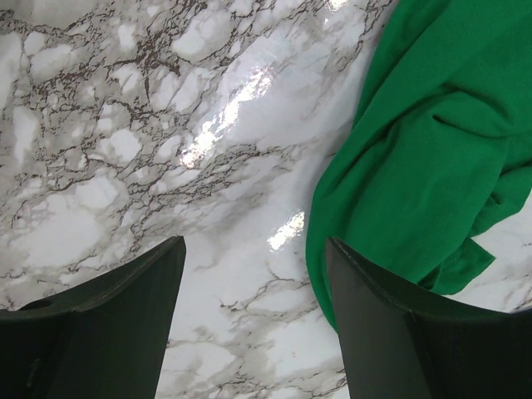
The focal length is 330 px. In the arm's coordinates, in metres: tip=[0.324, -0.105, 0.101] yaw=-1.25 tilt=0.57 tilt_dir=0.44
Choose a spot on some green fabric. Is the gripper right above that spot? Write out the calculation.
Green fabric: at (431, 166)
Spot straight below the gripper: (269, 193)
Offset right in the picture ≈ 0.089 m
Offset up in the picture ≈ 0.029 m
Picture right, in the arm's axes = (cos(yaw), sin(yaw)) = (cos(-1.25), sin(-1.25)) = (0.315, -0.949)
Picture up, in the arm's axes = (-sin(yaw), cos(yaw)) = (0.949, 0.315)
Move = offset right * picture right + offset up * picture up = 0.089 * (0.315, -0.949) + 0.029 * (0.949, 0.315) = (0.056, -0.075) m
Target = tip + move = (0.324, -0.105) + (0.056, -0.075) = (0.380, -0.180) m
Distance to move = sqrt(0.056^2 + (-0.075)^2) = 0.094 m
Lined up (within 0.02 m)? 0.094 >= 0.02, so no
